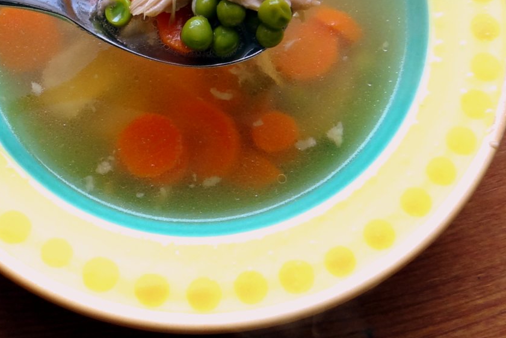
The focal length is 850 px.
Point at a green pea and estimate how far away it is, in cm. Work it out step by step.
Location: (275, 12)
Edge pixels: (259, 6), (291, 19)
Size in pixels = sqrt((291 - 259)^2 + (19 - 6)^2) = 35 px
Real size ≈ 1.0 cm
Depth = focal length * real size / size in pixels = 850 * 1.0 / 35 = 24.3 cm
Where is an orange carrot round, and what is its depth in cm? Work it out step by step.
Location: (207, 138)
Edge pixels: (189, 99), (225, 176)
Size in pixels = sqrt((225 - 189)^2 + (176 - 99)^2) = 85 px
Real size ≈ 2.7 cm
Depth = focal length * real size / size in pixels = 850 * 2.7 / 85 = 27.0 cm
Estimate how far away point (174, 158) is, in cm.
26.9
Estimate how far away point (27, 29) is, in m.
0.280
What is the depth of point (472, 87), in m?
0.251
